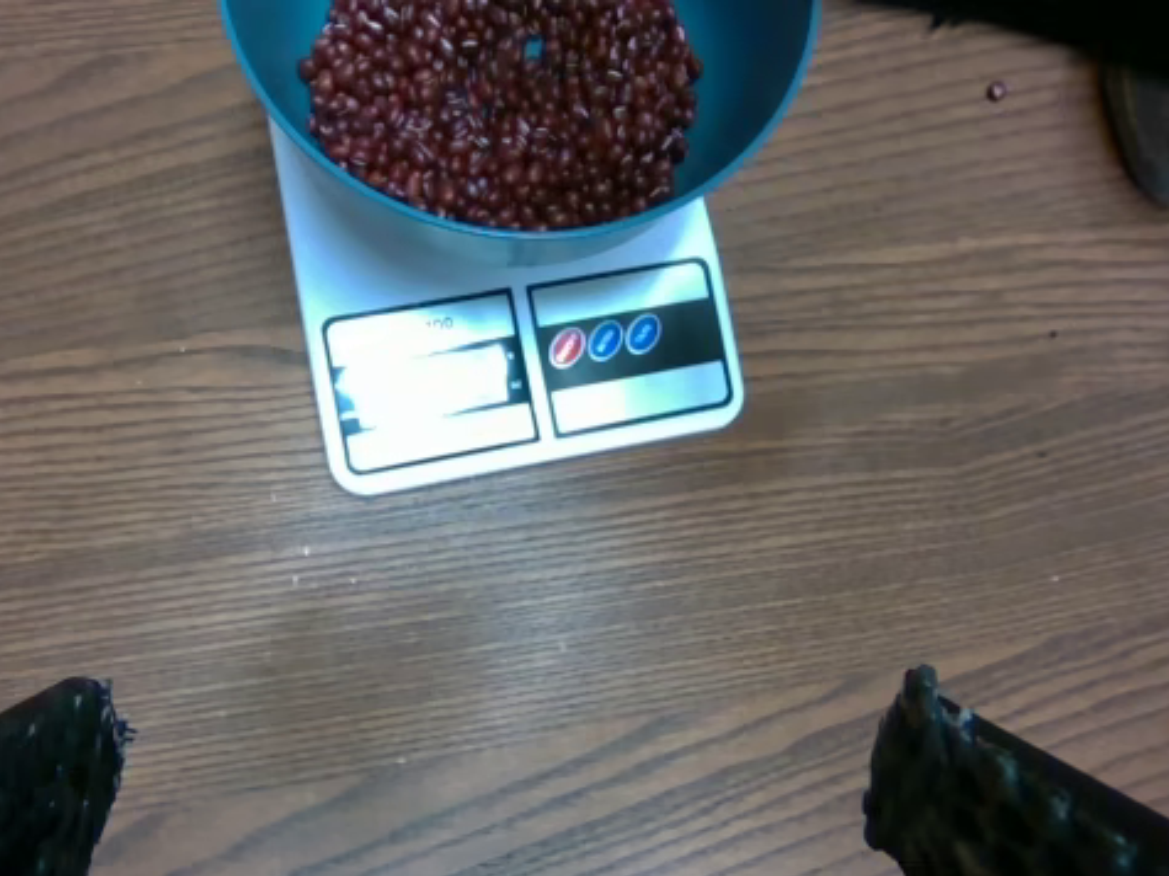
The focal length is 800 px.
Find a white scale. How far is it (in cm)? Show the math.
Pixel: (488, 367)
Opposite edges: (303, 314), (712, 239)
Span in pixels = sqrt((712 - 303)**2 + (314 - 239)**2) = 416 px
Real span ~ 15.1 cm
Distance from the camera = focal length * real span / span in pixels = 800 * 15.1 / 416 = 29.0 cm
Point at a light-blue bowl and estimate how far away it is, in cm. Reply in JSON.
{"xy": [749, 35], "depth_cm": 25.1}
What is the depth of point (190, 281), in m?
0.299
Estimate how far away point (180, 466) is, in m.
0.288
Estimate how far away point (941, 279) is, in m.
0.327
